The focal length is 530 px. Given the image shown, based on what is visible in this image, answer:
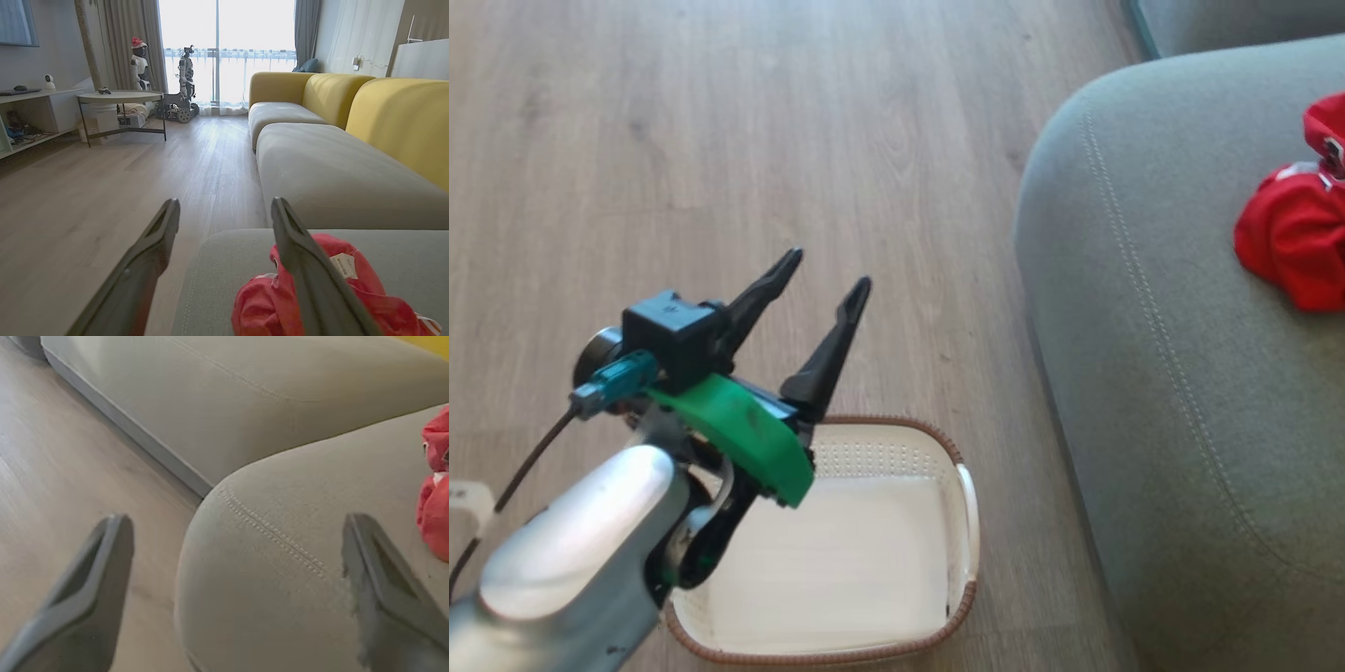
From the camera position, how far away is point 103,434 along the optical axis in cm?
141.2

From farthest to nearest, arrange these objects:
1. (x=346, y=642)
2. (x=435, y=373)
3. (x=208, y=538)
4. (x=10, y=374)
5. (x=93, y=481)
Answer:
(x=10, y=374) → (x=93, y=481) → (x=435, y=373) → (x=208, y=538) → (x=346, y=642)

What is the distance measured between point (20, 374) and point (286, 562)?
1481 mm

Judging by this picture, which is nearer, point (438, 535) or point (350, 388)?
point (438, 535)

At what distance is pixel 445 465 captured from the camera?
0.49 meters

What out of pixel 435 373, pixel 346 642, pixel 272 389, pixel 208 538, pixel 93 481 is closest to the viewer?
pixel 346 642

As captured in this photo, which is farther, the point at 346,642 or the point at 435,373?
the point at 435,373

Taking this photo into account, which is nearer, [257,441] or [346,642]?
[346,642]

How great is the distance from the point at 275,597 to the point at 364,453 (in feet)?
0.72

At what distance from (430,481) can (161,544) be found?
63.6cm

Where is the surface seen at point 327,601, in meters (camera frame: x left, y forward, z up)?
(-0.090, 0.469, -0.085)

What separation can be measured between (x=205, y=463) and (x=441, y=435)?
59.4cm

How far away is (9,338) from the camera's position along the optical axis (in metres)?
2.00

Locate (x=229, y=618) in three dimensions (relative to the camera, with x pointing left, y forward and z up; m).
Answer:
(-0.006, 0.574, -0.121)

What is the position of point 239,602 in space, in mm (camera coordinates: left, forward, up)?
(-15, 556, -101)

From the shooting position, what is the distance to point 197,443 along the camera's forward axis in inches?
40.77

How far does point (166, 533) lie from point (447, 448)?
0.68 meters

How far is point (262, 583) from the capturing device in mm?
527

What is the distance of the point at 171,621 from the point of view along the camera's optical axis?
2.844 ft

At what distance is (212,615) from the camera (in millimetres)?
603

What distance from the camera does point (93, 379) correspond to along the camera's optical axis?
1366 millimetres

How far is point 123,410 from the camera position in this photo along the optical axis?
127.1 cm

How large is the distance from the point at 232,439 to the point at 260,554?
43.9 centimetres
